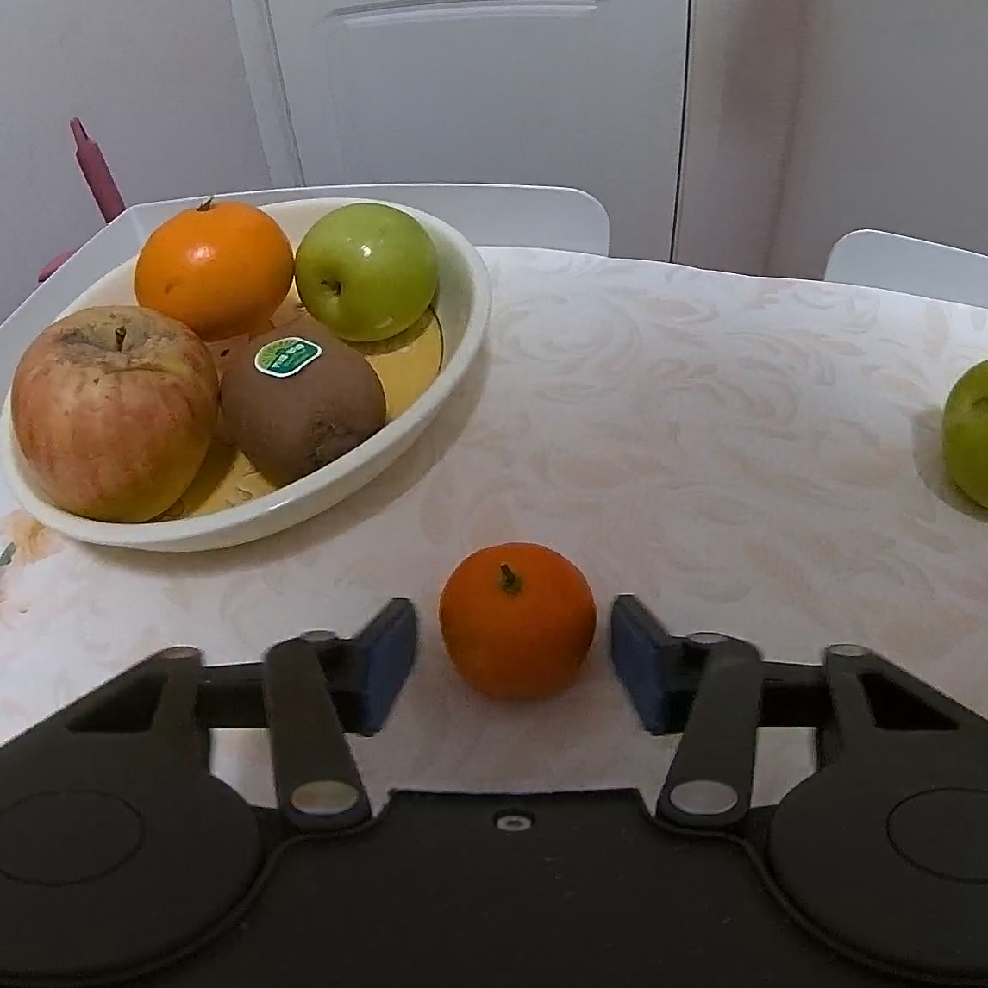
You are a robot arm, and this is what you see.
Query: Which direction, left or right, would a camera pan that heads toward the kiwi?
Result: Left
Query: To wedge a folded napkin into the gap between the kiwi and the small orange at x=515, y=614, which side of the kiwi should it go against, from the camera's view: left or right?
Result: Right
Query: If a horizontal line sweeps up the photo from its bottom edge, which would it touch first, the kiwi or the small orange at x=515, y=614?
Result: The small orange
